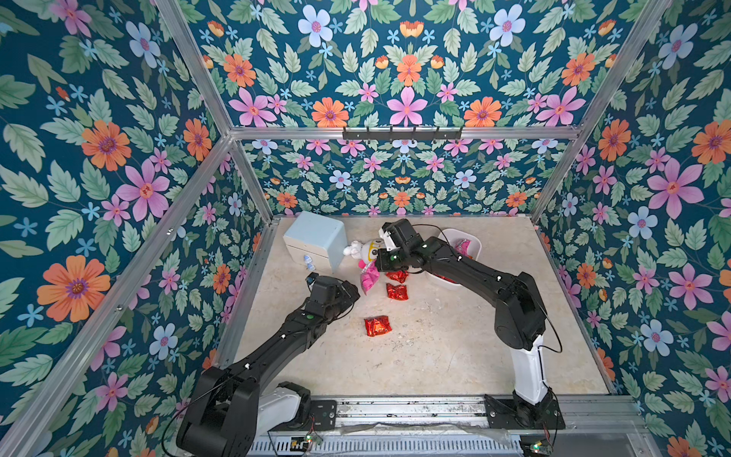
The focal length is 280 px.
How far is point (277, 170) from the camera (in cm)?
108.4
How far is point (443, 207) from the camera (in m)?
1.231
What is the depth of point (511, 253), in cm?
111.1
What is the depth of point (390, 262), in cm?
79.3
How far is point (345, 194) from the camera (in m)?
1.177
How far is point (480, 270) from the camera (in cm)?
57.8
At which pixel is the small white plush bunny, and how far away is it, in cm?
(353, 249), 105.7 cm
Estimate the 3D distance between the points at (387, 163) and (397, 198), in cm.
17.9
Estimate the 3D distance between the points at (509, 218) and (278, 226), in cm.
101.4
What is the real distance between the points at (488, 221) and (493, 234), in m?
0.088
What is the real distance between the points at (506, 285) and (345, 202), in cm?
82.8
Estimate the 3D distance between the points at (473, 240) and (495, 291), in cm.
56.0
